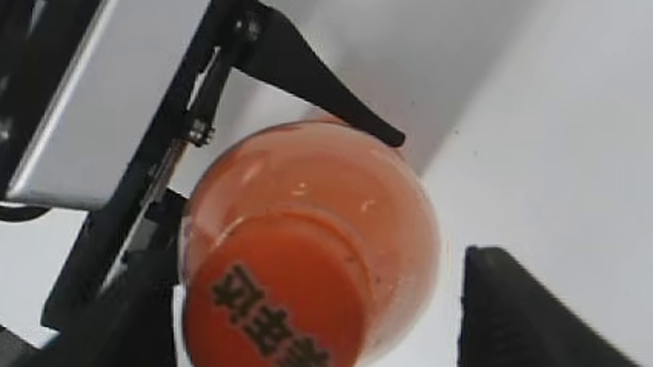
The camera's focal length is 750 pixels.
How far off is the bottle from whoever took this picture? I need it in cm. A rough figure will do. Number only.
12
